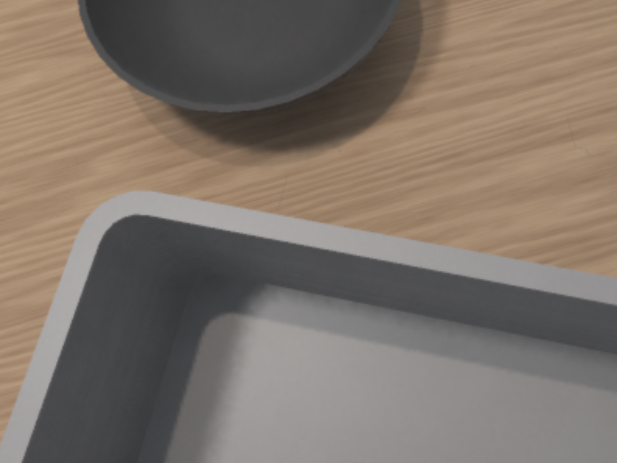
Question: I'd like to know which is nearer the camera: point (120,134) or point (228,317).
Answer: point (228,317)

Question: I'd like to know which is nearer the camera: point (452,80) or point (384,415).
Answer: point (384,415)

Question: I'd like to know which is nearer the camera: point (321,56) or the bin at (486,402).
Answer: bin at (486,402)

